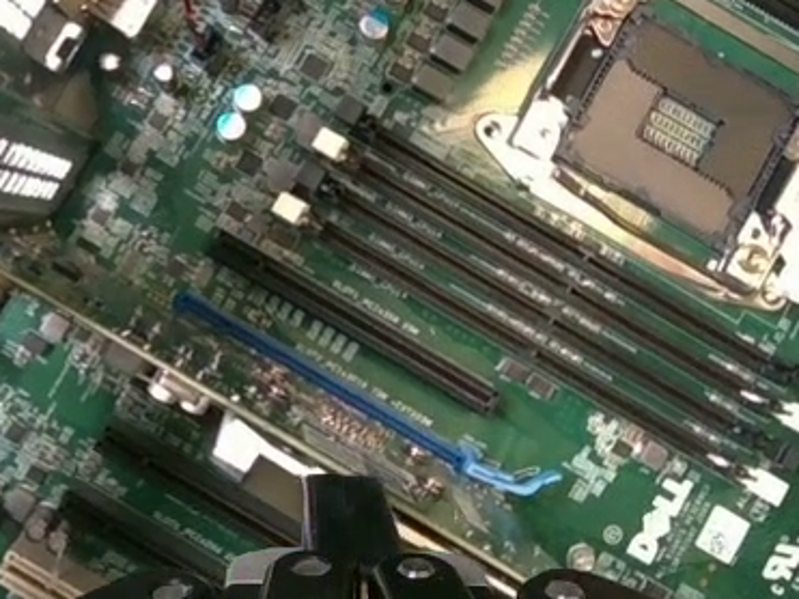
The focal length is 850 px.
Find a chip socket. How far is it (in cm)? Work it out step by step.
Pixel: (677, 130)
Edges: (593, 82), (765, 181)
Apparent size = sqrt((765 - 593)**2 + (181 - 82)**2) = 198 px
Actual size ~ 5.7 cm
Distance = focal length * actual size / apparent size = 850 * 5.7 / 198 = 24.5 cm
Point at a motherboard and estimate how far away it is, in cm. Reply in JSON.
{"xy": [567, 242], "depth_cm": 23.9}
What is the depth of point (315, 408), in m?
0.20
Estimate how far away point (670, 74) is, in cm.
24.5
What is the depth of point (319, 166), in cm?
24.1
